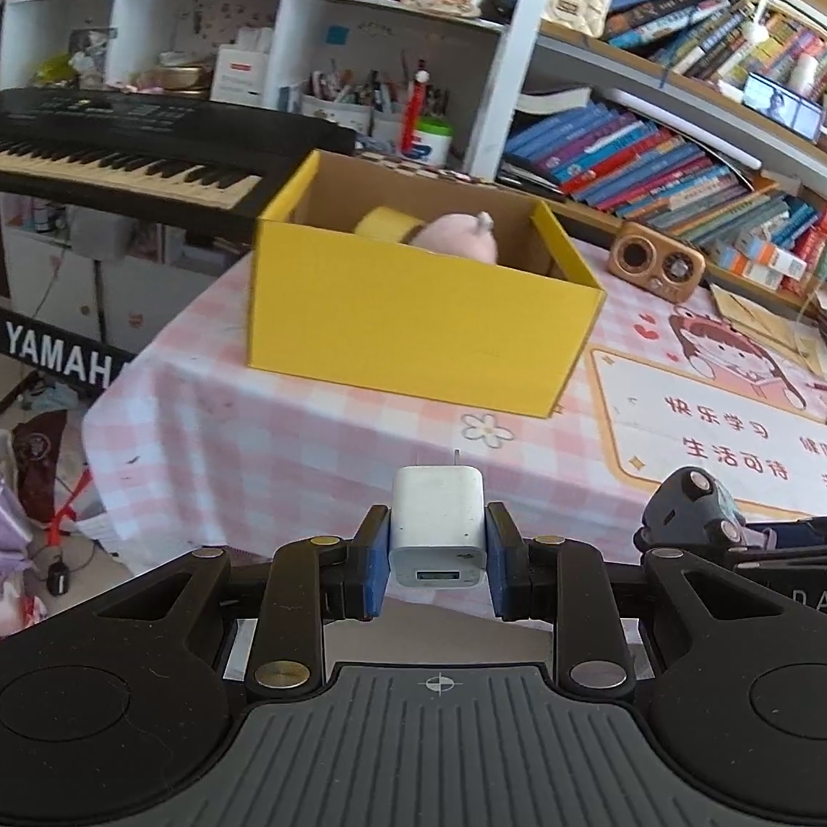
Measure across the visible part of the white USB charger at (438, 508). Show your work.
Real size ≈ 3.4 cm
Edges: (438, 465), (438, 588)
Size in the image = 588 - 465 = 123 px
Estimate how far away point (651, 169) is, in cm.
86.9
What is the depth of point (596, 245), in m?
0.895
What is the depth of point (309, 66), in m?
0.941
